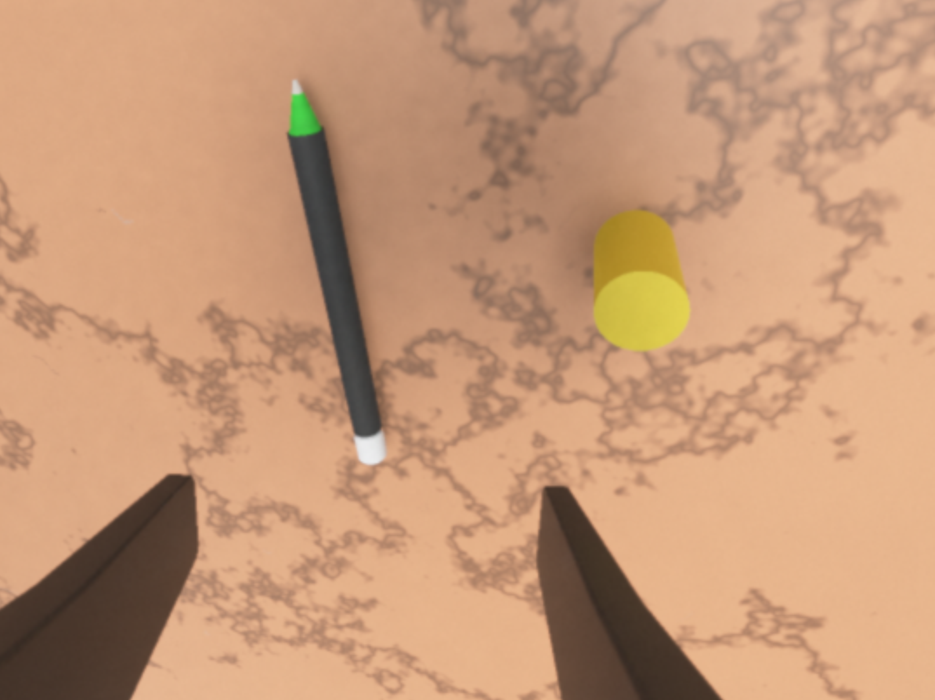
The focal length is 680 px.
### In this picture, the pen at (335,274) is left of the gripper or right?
left

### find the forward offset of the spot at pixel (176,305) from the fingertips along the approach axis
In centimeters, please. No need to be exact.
7

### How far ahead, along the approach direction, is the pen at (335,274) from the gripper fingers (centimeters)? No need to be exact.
5

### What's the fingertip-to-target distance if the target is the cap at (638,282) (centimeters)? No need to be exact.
7

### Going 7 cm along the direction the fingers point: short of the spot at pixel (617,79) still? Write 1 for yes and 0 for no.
0

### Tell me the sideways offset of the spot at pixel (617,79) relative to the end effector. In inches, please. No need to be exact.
2 to the right

